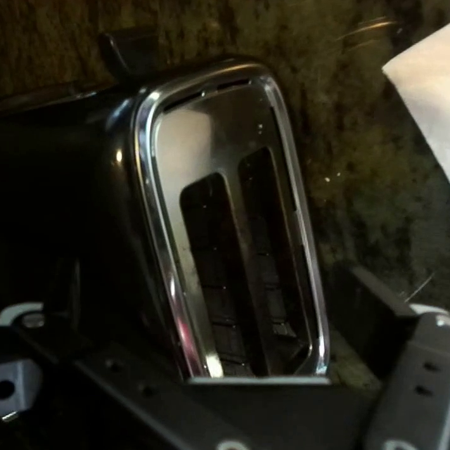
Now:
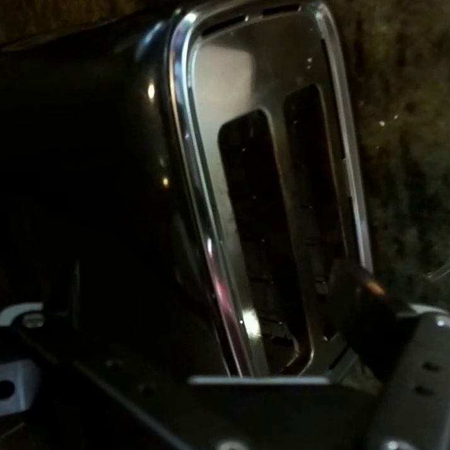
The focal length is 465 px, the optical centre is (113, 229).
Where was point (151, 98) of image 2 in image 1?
[119, 165]
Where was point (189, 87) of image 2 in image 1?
[152, 155]
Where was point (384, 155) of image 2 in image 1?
[331, 207]
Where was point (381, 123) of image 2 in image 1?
[327, 180]
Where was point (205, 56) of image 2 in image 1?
[167, 127]
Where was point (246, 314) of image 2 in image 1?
[208, 355]
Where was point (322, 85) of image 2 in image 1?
[273, 147]
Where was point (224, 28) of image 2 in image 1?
[183, 103]
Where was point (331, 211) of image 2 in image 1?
[286, 258]
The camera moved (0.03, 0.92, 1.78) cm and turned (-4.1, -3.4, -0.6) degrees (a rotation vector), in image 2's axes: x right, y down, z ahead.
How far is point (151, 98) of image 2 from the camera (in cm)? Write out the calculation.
Same point in image 1: (119, 165)
Lens distortion: small
Without the rotation = (119, 165) rotated by (4.1, 3.4, 0.6) degrees = (148, 131)
Disparity in y = 131 - 98 = 33 px
Pixels from centre = 131 - 229 = -98 px
Depth = (focal length × move down - pixels from centre × move ahead) / disparity = (465 × 0.92 - (-98) × 1.78) / 33 = (427.8 - (-174.44)) / 33 = 602.24 / 33 = 18.2 cm
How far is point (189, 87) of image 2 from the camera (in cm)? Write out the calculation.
Same point in image 1: (152, 155)
Lens distortion: small
Without the rotation = (152, 155) rotated by (4.1, 3.4, 0.6) degrees = (182, 120)
Disparity in y = 120 - 87 = 33 px
Pixels from centre = 120 - 229 = -109 px
Depth = (focal length × move down - pixels from centre × move ahead) / disparity = (465 × 0.92 - (-109) × 1.78) / 33 = (427.8 - (-194.02)) / 33 = 621.82 / 33 = 18.8 cm
